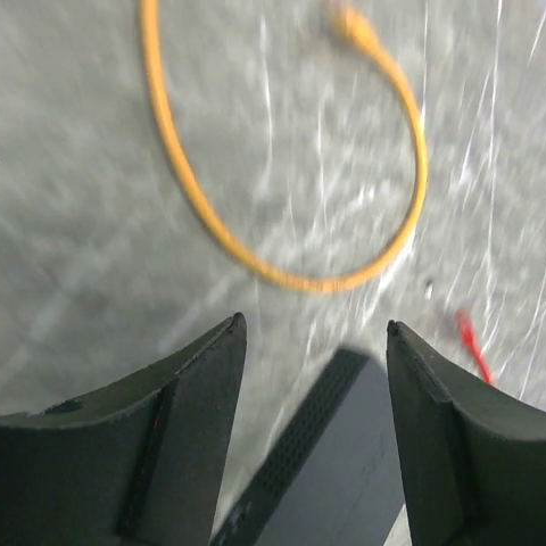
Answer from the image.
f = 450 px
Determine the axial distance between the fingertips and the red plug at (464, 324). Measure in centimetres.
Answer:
11.8 centimetres
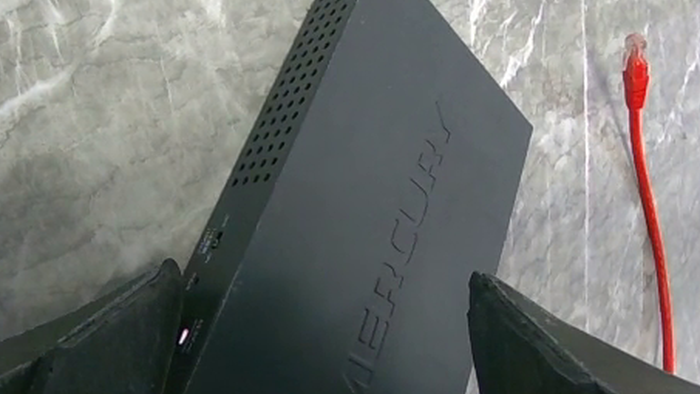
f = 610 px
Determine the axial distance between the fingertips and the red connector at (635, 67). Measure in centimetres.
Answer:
21.5 centimetres
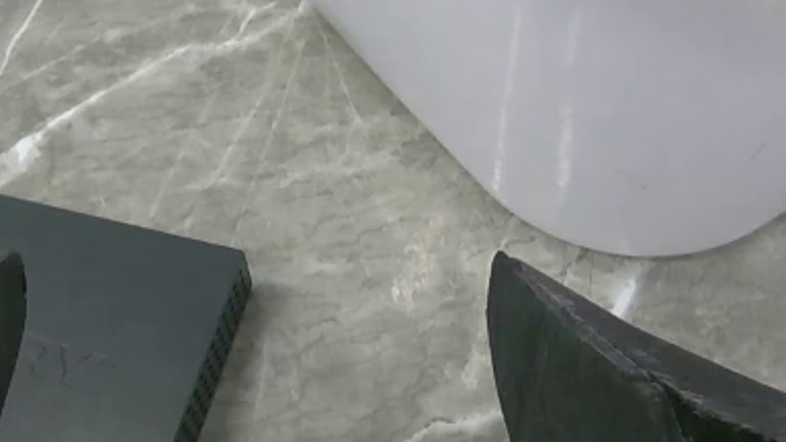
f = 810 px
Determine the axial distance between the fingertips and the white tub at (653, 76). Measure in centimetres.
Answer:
5.3 centimetres
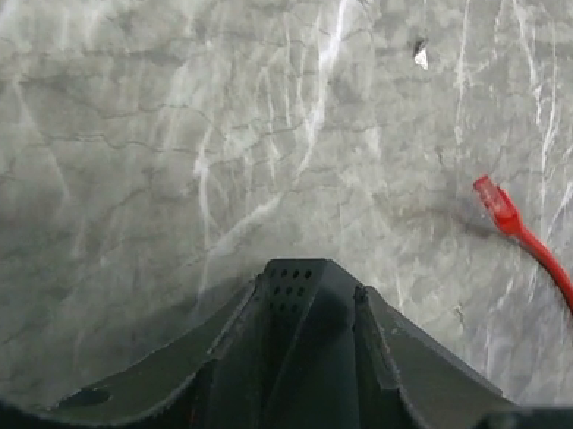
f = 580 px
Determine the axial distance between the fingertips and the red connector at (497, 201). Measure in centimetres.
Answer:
9.2 centimetres
